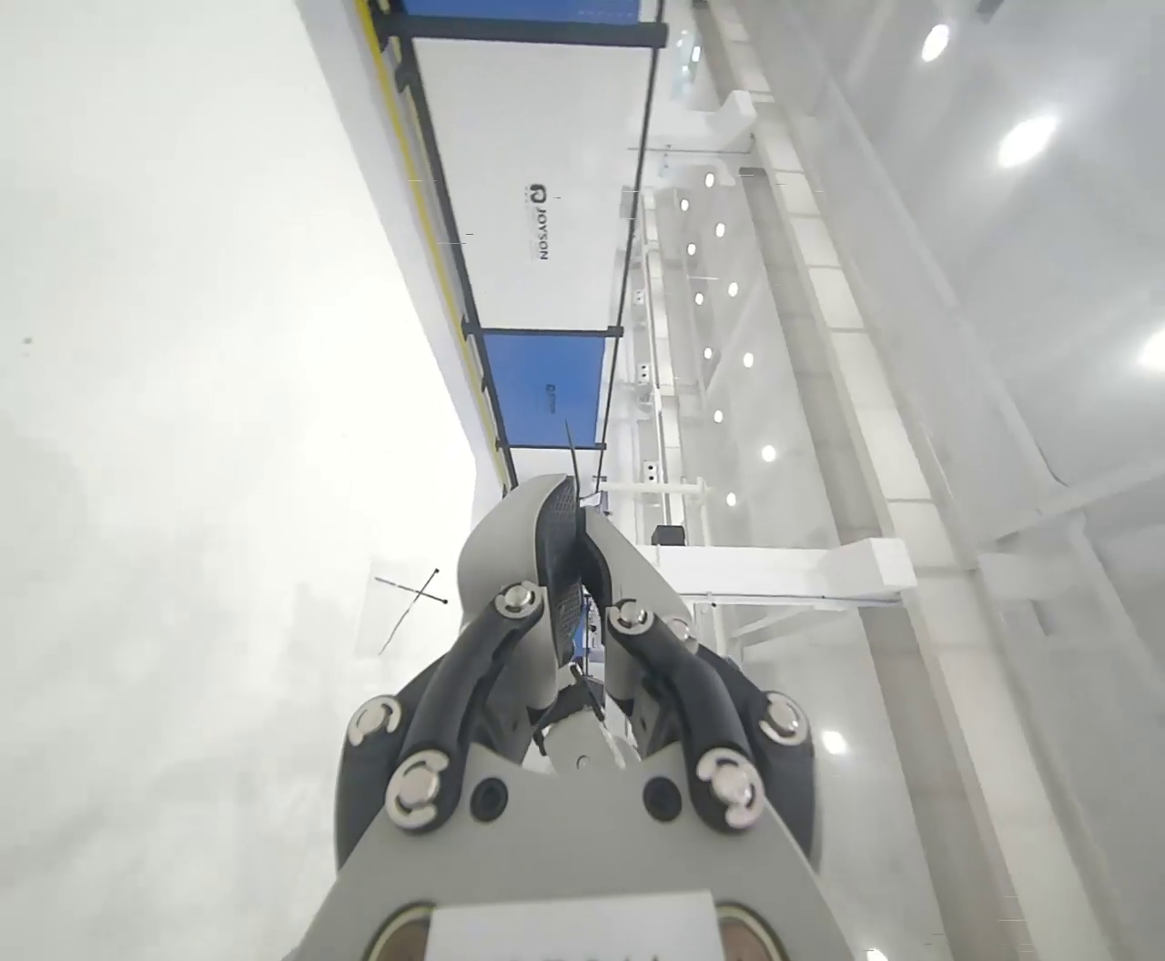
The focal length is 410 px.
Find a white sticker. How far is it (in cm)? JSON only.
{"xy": [637, 925], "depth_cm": 4.6}
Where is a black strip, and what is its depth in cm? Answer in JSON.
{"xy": [633, 218], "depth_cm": 200.3}
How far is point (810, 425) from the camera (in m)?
4.138
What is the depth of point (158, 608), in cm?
19.1
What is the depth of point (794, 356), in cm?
435.8
